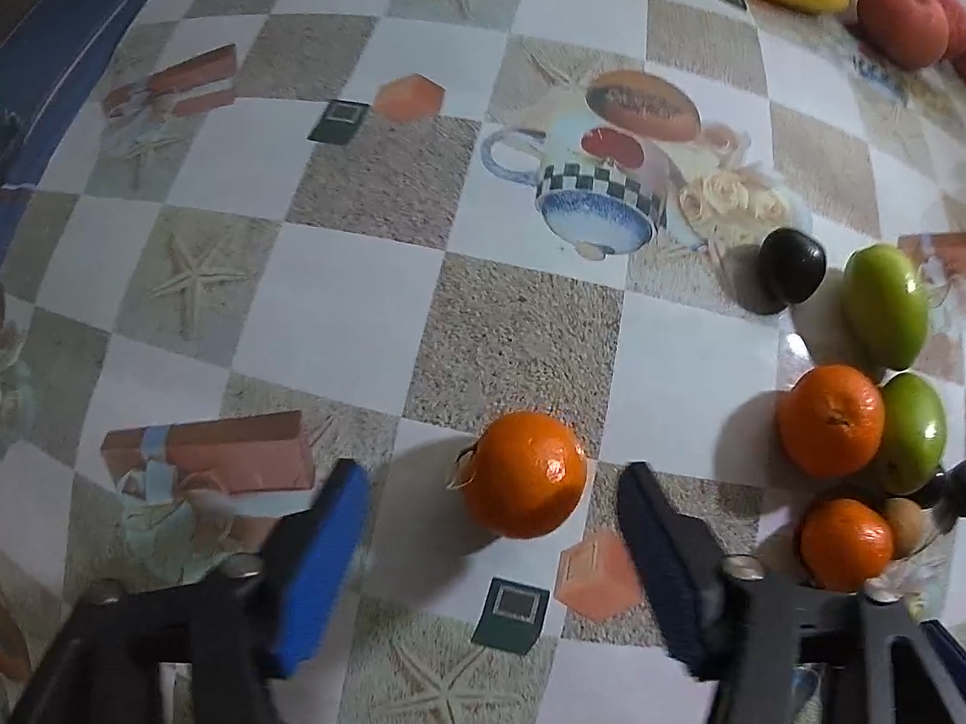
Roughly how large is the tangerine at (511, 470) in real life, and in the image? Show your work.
True size ≈ 3.3 cm
Endpoints: (469, 457), (582, 493)
Size in the image = √((582 − 469)² + (493 − 457)²) = 119 px
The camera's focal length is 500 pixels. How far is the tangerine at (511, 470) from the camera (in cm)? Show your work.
Distance = focal length × true size / size in the image = 500 × 3.3 / 119 = 13.9 cm
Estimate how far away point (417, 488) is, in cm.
15.8
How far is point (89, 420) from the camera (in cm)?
15.9
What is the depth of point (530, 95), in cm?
20.2
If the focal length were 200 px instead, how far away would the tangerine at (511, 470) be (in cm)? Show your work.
Distance = focal length × true size / size in the image = 200 × 3.3 / 119 = 5.5 cm
